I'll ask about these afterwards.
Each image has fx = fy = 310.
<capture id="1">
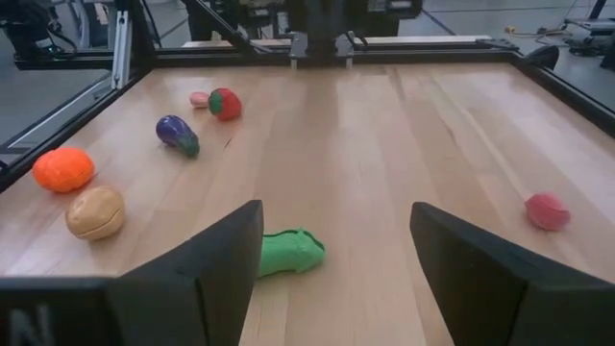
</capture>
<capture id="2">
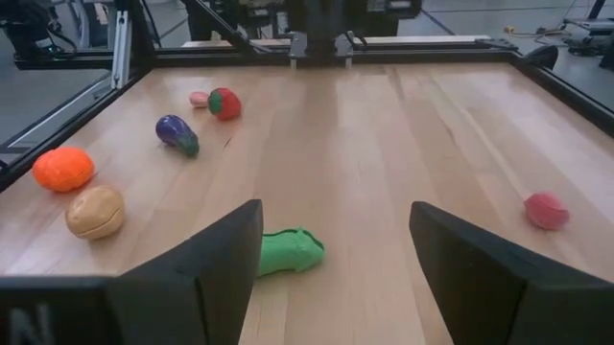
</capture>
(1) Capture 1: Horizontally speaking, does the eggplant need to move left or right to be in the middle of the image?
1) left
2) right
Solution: 2
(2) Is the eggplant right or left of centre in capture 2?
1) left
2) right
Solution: 1
